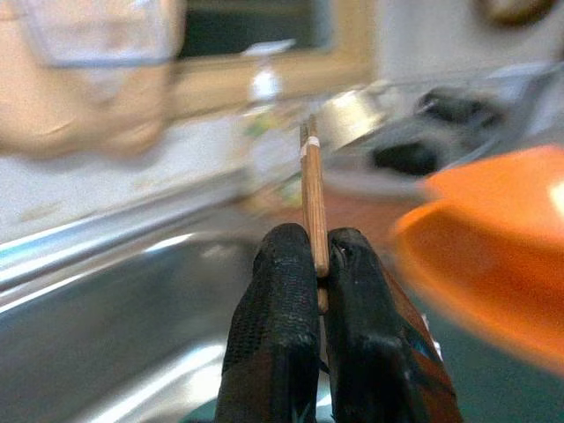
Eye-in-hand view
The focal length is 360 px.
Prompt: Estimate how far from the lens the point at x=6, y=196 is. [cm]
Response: Around 35.0 centimetres.

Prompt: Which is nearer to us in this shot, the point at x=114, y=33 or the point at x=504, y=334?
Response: Should be the point at x=504, y=334.

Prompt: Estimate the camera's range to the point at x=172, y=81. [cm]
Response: Looks like 45.5 centimetres.

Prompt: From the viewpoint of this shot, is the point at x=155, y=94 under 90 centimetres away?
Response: yes

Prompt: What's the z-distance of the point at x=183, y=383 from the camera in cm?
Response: 36.5 centimetres or so.

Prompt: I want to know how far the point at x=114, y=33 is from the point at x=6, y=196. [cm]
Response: My estimate is 19.2 centimetres.

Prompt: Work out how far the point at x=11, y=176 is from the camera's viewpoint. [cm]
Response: 34.9 centimetres, roughly.

